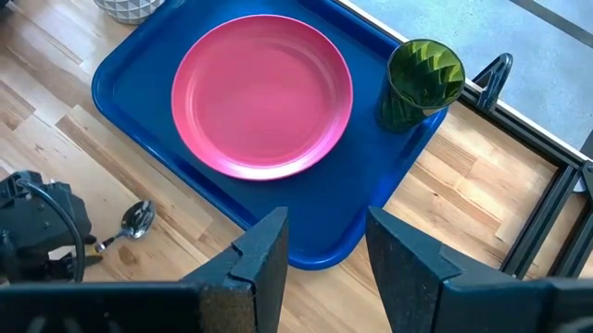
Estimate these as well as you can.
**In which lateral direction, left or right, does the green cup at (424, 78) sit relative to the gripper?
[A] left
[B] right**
B

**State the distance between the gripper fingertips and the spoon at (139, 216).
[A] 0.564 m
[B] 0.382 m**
B

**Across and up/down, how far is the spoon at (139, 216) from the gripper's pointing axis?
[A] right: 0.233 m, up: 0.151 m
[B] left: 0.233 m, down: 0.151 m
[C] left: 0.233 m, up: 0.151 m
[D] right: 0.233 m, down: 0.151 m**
B

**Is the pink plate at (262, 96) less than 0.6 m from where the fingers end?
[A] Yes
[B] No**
A

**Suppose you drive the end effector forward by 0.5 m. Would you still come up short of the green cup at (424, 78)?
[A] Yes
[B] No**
B

